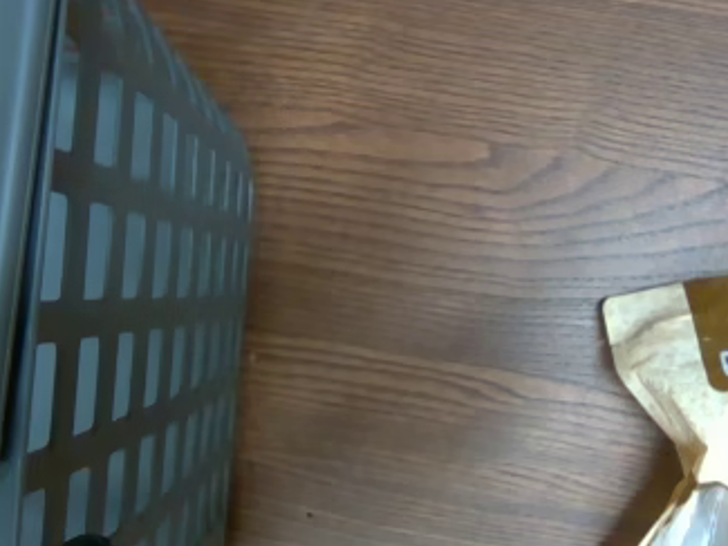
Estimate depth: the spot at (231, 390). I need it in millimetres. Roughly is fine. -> About 386 mm
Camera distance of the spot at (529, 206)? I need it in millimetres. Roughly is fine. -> About 400 mm
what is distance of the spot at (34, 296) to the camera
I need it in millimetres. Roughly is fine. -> About 161 mm
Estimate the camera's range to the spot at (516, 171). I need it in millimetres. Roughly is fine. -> About 402 mm
